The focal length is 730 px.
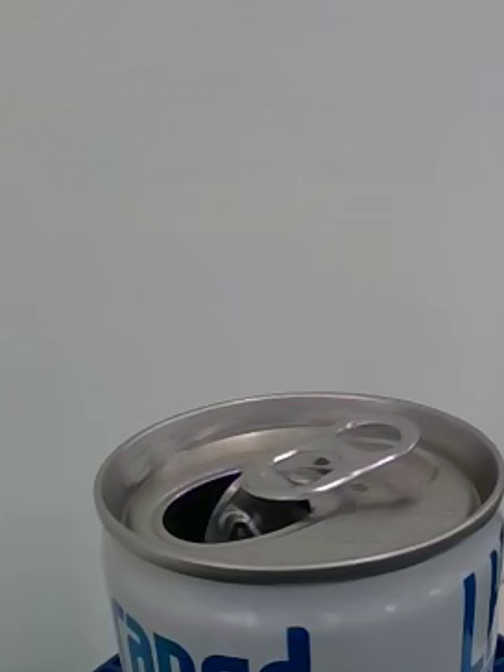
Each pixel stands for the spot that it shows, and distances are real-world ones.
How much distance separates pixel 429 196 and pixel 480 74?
53 mm

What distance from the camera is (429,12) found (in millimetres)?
275

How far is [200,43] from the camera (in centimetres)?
22.1

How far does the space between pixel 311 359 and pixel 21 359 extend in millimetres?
129

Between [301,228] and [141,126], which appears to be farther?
[301,228]

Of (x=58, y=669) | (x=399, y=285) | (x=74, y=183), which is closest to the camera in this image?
(x=74, y=183)

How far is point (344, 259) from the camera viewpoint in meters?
0.30

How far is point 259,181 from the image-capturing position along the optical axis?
255 millimetres

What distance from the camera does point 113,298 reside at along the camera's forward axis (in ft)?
0.77

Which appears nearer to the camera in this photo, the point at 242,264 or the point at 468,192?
the point at 242,264

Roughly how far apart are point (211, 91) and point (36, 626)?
7.76 inches

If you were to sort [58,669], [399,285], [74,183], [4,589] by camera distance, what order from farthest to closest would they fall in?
[399,285] > [58,669] > [4,589] > [74,183]

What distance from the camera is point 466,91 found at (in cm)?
30.7

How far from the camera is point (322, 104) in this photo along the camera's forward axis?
259mm

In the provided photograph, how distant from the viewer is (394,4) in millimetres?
263

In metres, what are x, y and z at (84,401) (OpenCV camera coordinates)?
(-0.055, 0.022, 0.243)

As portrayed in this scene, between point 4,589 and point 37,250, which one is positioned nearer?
point 37,250

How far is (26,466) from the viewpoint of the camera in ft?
0.78

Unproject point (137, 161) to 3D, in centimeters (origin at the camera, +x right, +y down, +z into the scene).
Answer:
(-3.3, -5.0, 22.3)

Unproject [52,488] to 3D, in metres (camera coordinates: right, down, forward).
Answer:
(-0.067, 0.052, 0.248)

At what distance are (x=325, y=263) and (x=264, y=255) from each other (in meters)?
0.03

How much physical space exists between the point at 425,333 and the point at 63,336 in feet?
0.65

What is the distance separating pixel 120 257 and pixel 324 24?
101 mm
